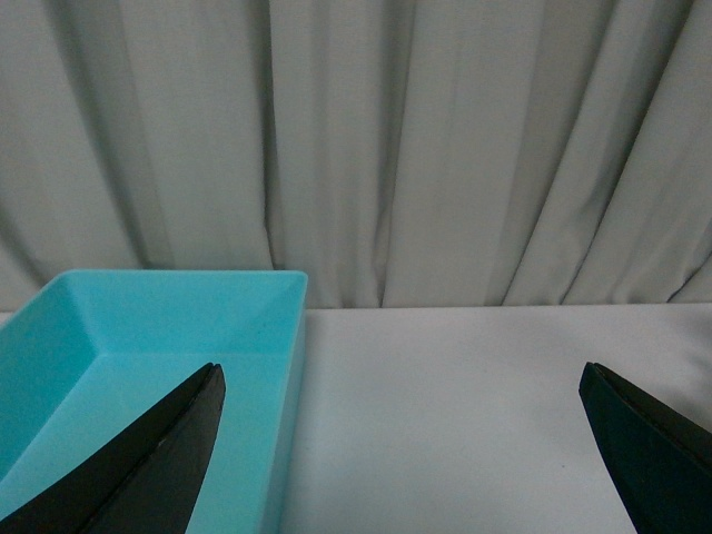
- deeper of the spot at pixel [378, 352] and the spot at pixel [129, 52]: spot at pixel [378, 352]
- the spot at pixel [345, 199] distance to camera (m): 0.450
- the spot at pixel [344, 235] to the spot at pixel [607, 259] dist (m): 0.302
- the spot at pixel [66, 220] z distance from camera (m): 0.443
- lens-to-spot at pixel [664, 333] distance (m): 0.508
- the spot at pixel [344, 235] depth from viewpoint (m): 0.476
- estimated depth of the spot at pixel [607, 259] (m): 0.502
